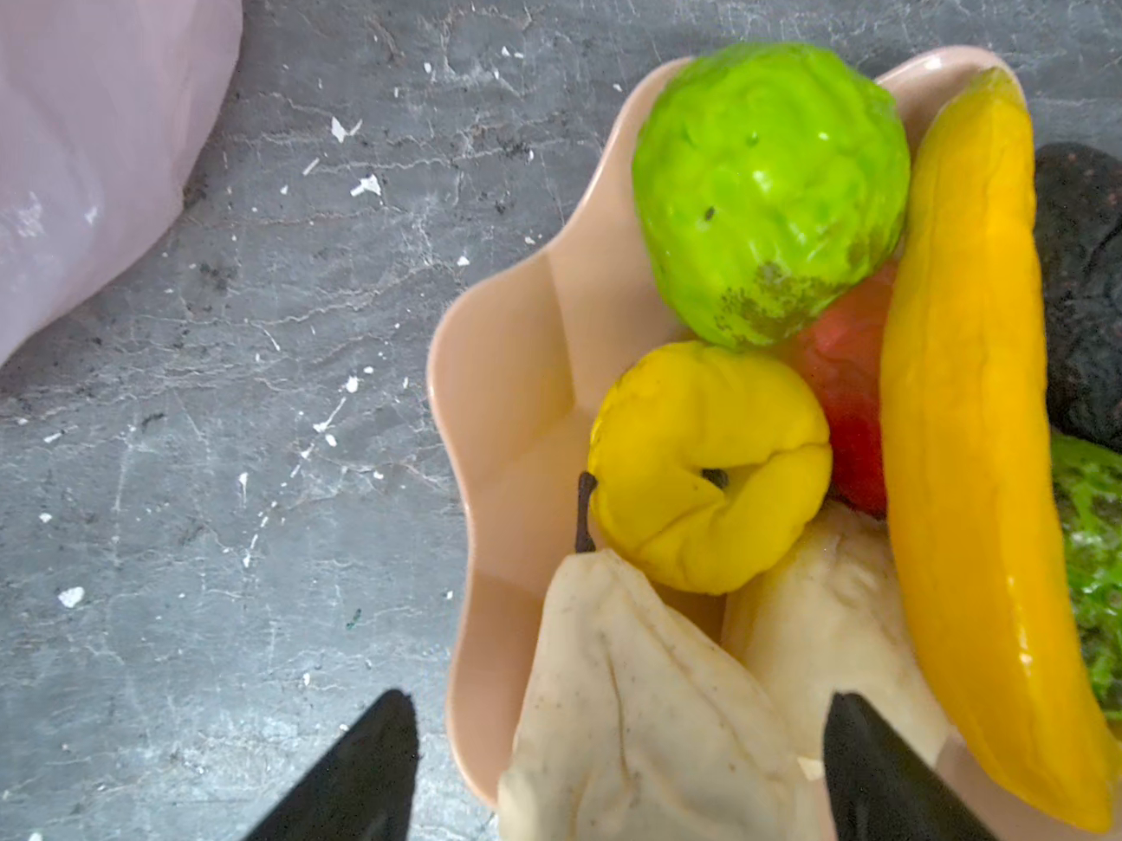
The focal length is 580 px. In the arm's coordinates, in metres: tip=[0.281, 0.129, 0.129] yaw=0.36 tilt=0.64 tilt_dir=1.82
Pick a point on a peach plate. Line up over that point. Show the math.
Peach plate: at (495, 370)
Where the gripper would land: (624, 666)
Gap right in the picture ≈ -0.034 m
Gap up in the picture ≈ 0.065 m
Picture right, in the arm's axes = (cos(yaw), sin(yaw)) = (cos(0.36), sin(0.36)) = (0.936, 0.352)
Picture up, in the arm's axes = (-sin(yaw), cos(yaw)) = (-0.352, 0.936)
Move = gap right · picture right + gap up · picture up = -0.034 · (0.936, 0.352) + 0.065 · (-0.352, 0.936) = (-0.055, 0.049) m
Target = tip + move = (0.281, 0.129) + (-0.055, 0.049) = (0.226, 0.178) m
Length of the move = √((-0.055)² + 0.049²) = 0.074 m
Already lined up (within 0.02 m)? 0.074 ≥ 0.02, so no
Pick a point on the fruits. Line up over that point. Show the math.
Fruits: at (711, 461)
Where the gripper would land: (624, 666)
Gap right in the picture ≈ 0.023 m
Gap up in the picture ≈ 0.042 m
Picture right, in the arm's axes = (cos(yaw), sin(yaw)) = (cos(0.36), sin(0.36)) = (0.936, 0.352)
Picture up, in the arm's axes = (-sin(yaw), cos(yaw)) = (-0.352, 0.936)
Move = gap right · picture right + gap up · picture up = 0.023 · (0.936, 0.352) + 0.042 · (-0.352, 0.936) = (0.007, 0.047) m
Target = tip + move = (0.281, 0.129) + (0.007, 0.047) = (0.288, 0.176) m
Length of the move = √(0.007² + 0.047²) = 0.048 m
Already lined up (within 0.02 m)? 0.048 ≥ 0.02, so no
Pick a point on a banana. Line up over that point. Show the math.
Banana: at (976, 422)
Where the gripper would land: (624, 666)
Gap right in the picture ≈ 0.076 m
Gap up in the picture ≈ 0.048 m
Picture right, in the arm's axes = (cos(yaw), sin(yaw)) = (cos(0.36), sin(0.36)) = (0.936, 0.352)
Picture up, in the arm's axes = (-sin(yaw), cos(yaw)) = (-0.352, 0.936)
Move = gap right · picture right + gap up · picture up = 0.076 · (0.936, 0.352) + 0.048 · (-0.352, 0.936) = (0.054, 0.072) m
Target = tip + move = (0.281, 0.129) + (0.054, 0.072) = (0.335, 0.201) m
Length of the move = √(0.054² + 0.072²) = 0.090 m
Already lined up (within 0.02 m)? 0.090 ≥ 0.02, so no
